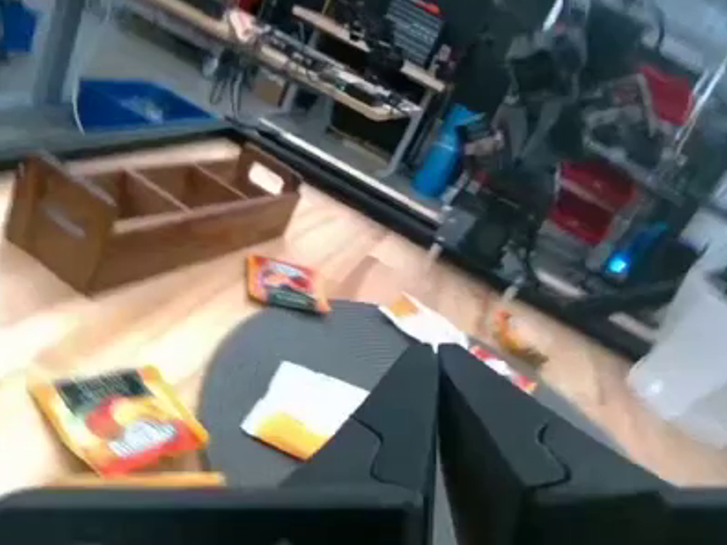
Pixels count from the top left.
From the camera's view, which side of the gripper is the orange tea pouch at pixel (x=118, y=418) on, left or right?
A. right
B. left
B
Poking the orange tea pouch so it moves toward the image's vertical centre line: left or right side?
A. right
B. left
B
